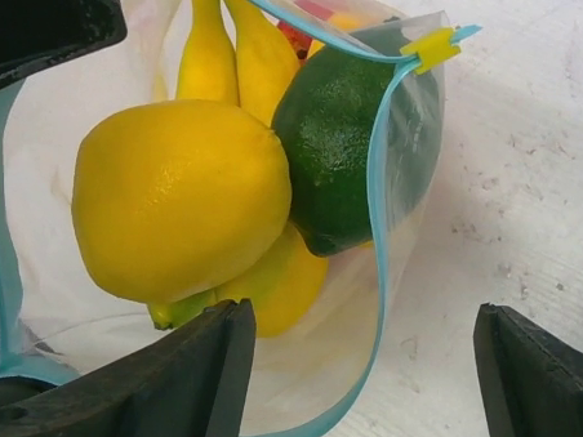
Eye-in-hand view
(1) If a printer prints this photo starting from its bottom edge, which of the lemon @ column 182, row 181 or the yellow toy banana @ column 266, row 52 gets printed first?
Solution: The lemon
(2) Would the lemon be in the half of this photo touching the neighbouring image if the neighbour went on the right?
Solution: No
(3) If the photo is revealed on screen with an upward wipe, which of the yellow toy banana or the lemon shows up first?
Solution: The lemon
(4) If this photo were printed on thin paper and viewed from the printed side, on which side would the lemon be: left or right?
Solution: Left
